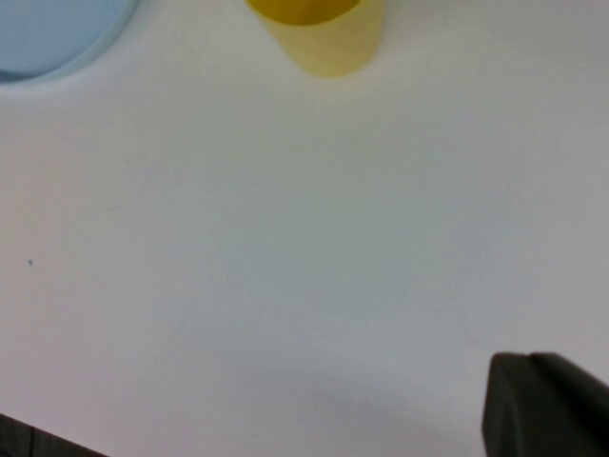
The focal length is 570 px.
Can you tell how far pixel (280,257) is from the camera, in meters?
0.347 m

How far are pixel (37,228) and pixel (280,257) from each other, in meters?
0.167 m

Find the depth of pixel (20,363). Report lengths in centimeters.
37.7 cm

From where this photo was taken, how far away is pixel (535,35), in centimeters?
32.8 cm

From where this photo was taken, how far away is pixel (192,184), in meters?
0.364 m

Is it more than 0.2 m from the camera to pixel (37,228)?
yes

